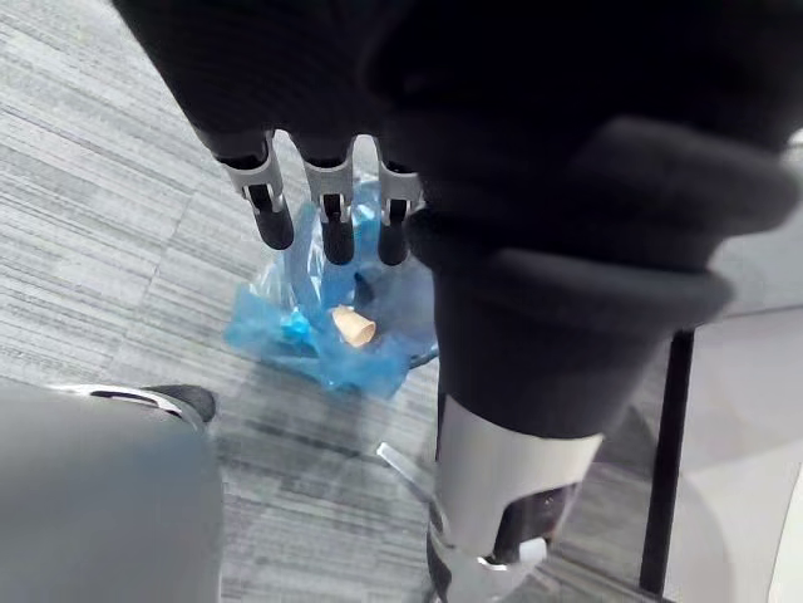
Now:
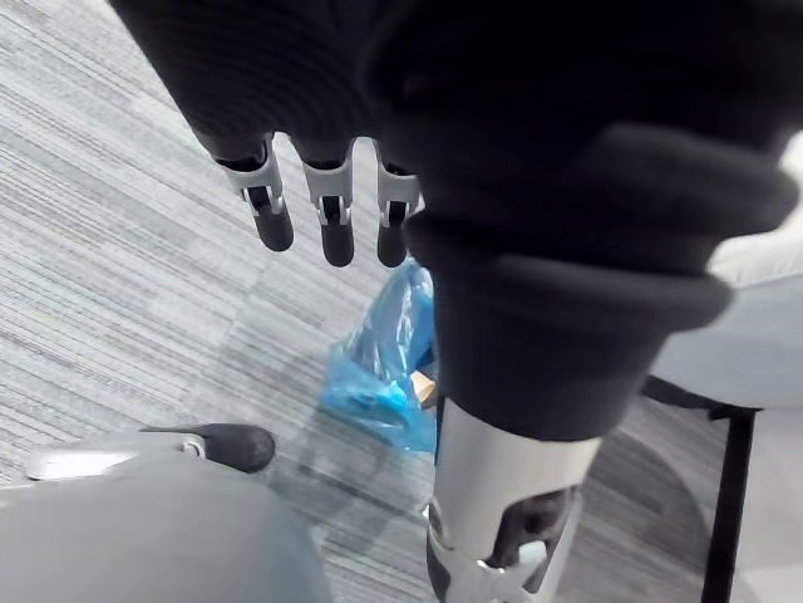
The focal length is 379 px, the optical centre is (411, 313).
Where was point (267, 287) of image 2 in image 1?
[186, 238]
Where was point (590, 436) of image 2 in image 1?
on the gripper
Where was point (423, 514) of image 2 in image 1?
[378, 453]
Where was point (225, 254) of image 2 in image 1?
[132, 207]
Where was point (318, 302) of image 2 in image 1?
[245, 252]
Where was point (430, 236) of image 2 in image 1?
on the gripper
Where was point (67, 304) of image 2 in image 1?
out of view
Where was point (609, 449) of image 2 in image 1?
hidden
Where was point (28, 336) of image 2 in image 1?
out of view
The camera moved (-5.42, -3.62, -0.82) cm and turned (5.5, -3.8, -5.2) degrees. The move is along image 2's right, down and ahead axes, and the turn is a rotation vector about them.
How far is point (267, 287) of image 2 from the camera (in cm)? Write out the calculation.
In image 1: (186, 238)
Lens distortion: small
Without the rotation = (186, 238) rotated by (-5.5, 3.8, 5.2) degrees = (228, 259)
Shift in x = 228 - 267 = -39 px
Pixels from centre = 228 - 411 = -183 px
Depth = (focal length × move right - pixels from centre × move ahead) / shift = (379 × (-5.42) - (-183) × (-0.82)) / (-39) = (-2054.18 - 150.06) / (-39) = -2204.24 / (-39) = 56.5 cm
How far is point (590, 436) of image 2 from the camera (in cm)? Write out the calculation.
In image 1: it moves with the camera, so can't triangulate
Depth by eye ≈ 7.2 cm
